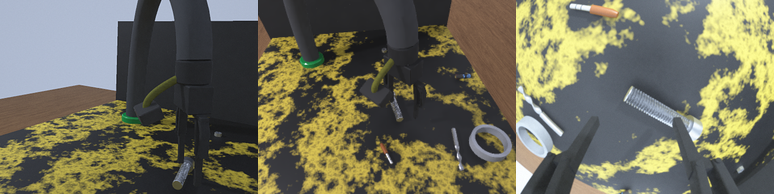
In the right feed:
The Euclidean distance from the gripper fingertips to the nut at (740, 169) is 337 mm.
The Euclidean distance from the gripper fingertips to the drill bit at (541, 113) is 164 mm.
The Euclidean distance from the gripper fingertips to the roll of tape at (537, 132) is 190 mm.
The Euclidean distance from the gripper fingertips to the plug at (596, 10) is 126 mm.
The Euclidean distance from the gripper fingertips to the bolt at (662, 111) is 32 mm.
